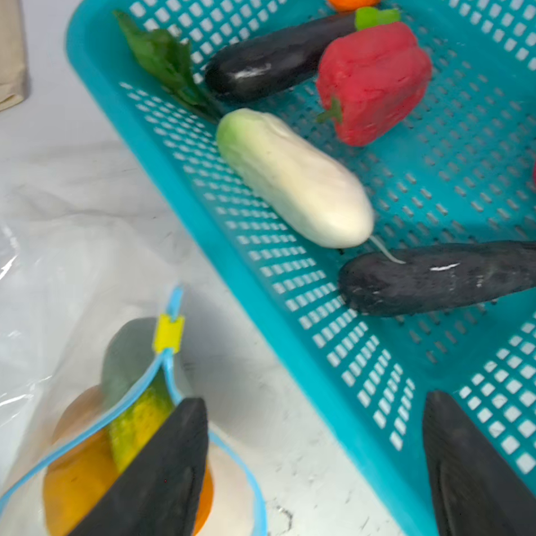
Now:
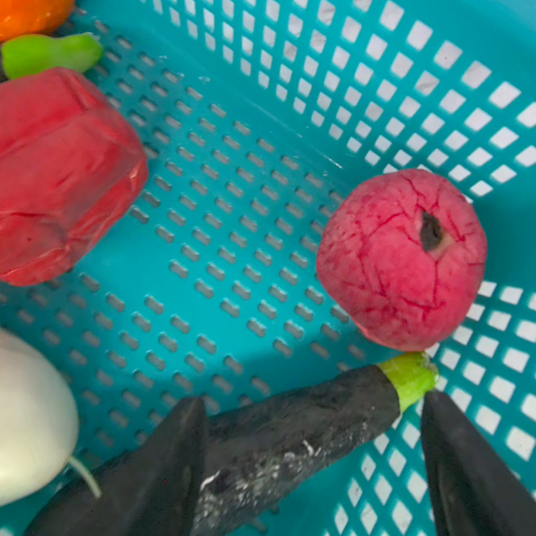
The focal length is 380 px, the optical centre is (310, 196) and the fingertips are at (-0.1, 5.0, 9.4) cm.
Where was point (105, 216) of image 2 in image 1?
[398, 114]
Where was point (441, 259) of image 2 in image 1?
out of view
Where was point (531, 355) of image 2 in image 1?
out of view
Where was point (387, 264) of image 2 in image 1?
out of view
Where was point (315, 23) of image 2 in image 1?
out of view
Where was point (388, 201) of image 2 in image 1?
out of view
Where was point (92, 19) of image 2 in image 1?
[390, 3]
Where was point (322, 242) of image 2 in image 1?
out of view
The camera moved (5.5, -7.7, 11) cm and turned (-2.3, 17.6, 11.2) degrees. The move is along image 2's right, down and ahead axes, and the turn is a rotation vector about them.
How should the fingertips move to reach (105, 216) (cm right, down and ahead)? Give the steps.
Same point in image 1: (398, 114)
Lens distortion: small
With the camera's turn undone = (398, 114) rotated by (2.3, -17.6, -11.2) degrees = (262, 95)
Disparity in x = 262 − 105 = 157 px
Pixels from centre = 262 − 310 = -48 px
Depth = (focal length × move right − pixels from centre × move ahead) / disparity = (380 × 5.5 − (-48) × 11) / 157 = (2090 − (-528)) / 157 = 2618 / 157 = 16.7 cm
Right of the camera = (x − centre x) × depth / focal length = (105 − 310) × 16.7 / 380 = -9.0 cm
Down from the camera = (y − centre y) × depth / focal length = (216 − 196) × 16.7 / 380 = 0.9 cm
From the fingertips = (right, down, depth) − fingertips = (-9.0, 0.9, 16.7) − (-0.1, 5.0, 9.4) = (-8.9, -4.1, 7.3) cm
If I closed now, would that point be between the fingertips? no
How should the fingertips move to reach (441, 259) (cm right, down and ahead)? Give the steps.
Same point in image 1: out of view, so can't triangulate
Depth by eye ≈ 13.2 cm
Right of the camera ≈ 4.5 cm
Down from the camera ≈ 2.0 cm
From the fingertips = (right, down, depth) − fingertips = (4.5, 2.0, 13.2) − (-0.1, 5.0, 9.4) = (4.6, -3.0, 3.8) cm
If I closed now, would that point be between the fingertips? no
